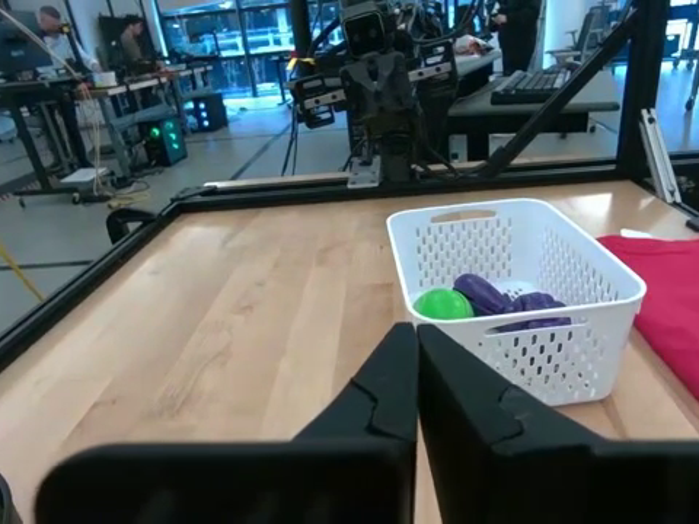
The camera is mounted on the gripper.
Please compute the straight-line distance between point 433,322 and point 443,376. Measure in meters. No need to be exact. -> approx 0.20 meters
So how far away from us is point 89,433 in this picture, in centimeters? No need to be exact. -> 34 centimeters from the camera.
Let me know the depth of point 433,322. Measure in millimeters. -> The depth is 272 millimeters.
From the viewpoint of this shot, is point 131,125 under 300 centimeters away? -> No
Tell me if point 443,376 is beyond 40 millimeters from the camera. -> Yes
